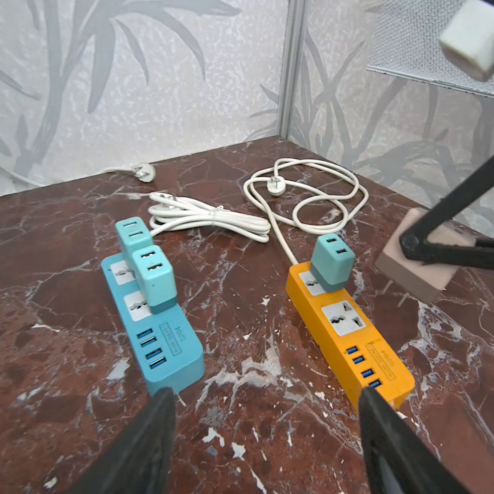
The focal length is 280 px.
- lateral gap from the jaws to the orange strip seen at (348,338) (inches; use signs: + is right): +3
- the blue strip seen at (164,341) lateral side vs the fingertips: left
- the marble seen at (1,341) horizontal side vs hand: left
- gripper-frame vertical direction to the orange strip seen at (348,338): down
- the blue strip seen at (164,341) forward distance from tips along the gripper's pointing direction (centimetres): 12
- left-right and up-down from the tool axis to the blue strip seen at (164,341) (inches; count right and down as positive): -4, +4
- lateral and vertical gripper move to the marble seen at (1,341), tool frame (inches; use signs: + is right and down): -10, +4
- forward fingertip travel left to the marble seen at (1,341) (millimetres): 131
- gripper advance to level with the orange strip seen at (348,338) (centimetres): 14
